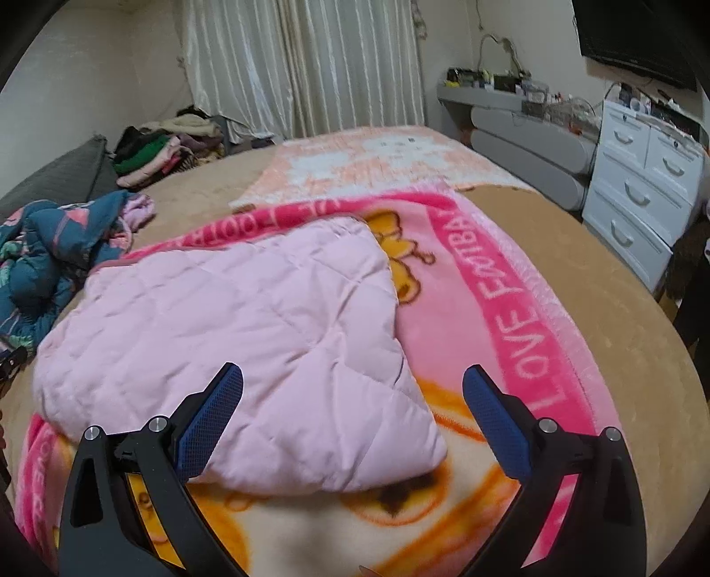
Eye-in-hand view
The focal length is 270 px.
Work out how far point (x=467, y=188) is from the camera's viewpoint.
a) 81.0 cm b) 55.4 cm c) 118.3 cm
b) 55.4 cm
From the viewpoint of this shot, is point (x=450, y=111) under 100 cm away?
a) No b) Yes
a) No
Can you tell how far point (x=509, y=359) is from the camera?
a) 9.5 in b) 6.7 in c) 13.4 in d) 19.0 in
a) 9.5 in
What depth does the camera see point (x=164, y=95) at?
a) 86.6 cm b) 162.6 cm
b) 162.6 cm
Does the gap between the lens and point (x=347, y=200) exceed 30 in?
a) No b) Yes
a) No
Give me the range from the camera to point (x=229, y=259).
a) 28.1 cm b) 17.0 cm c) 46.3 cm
a) 28.1 cm
